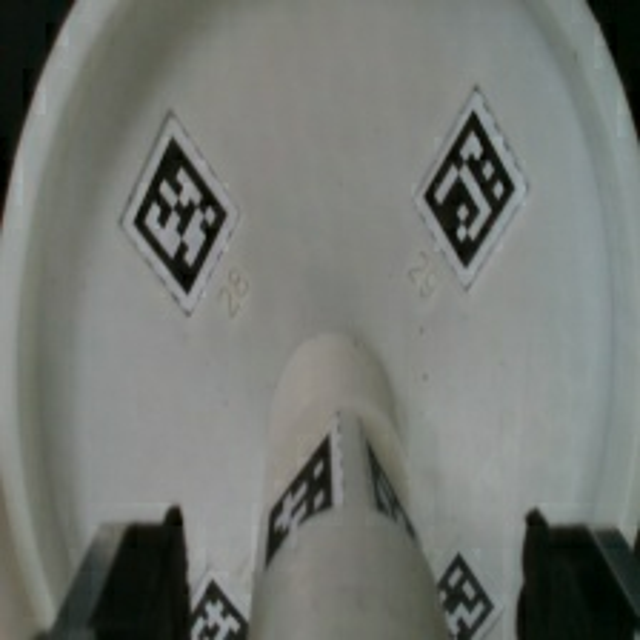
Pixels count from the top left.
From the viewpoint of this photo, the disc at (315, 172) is 13.5 centimeters away.
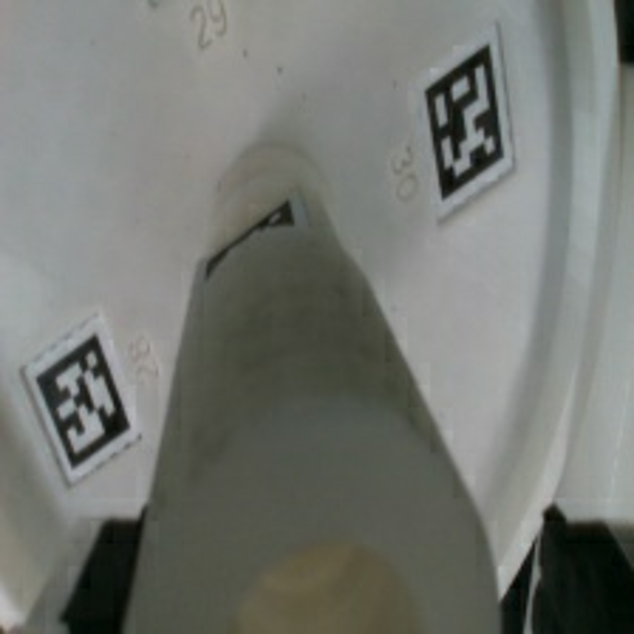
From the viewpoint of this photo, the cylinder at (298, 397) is 4.5 centimeters away.
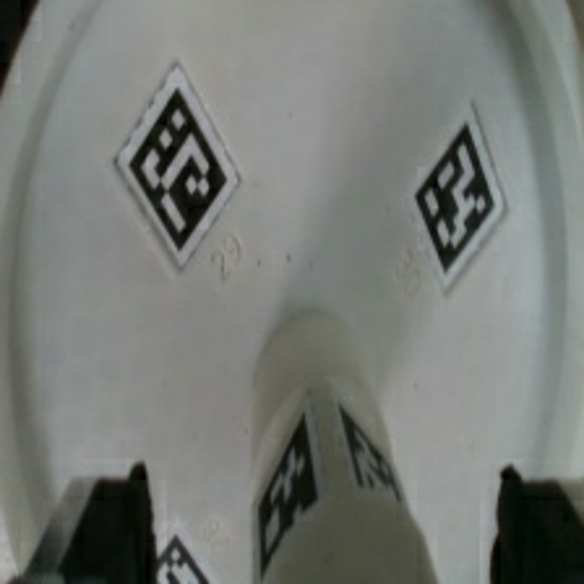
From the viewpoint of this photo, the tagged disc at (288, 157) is 12.5 centimeters away.
